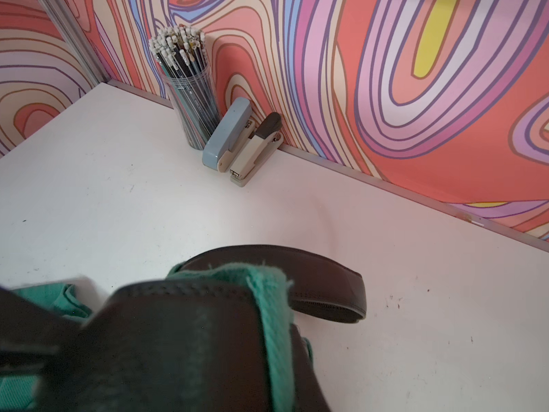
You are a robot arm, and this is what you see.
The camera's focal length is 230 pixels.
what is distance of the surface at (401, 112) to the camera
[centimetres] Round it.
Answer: Approx. 37 centimetres
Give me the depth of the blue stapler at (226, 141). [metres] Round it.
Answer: Approx. 0.44 metres
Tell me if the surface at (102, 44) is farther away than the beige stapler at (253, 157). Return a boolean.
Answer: True
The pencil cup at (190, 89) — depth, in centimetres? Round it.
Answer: Approx. 39 centimetres
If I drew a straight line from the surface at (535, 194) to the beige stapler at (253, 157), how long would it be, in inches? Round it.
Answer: Approx. 18 inches
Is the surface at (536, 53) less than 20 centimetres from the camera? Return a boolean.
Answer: False
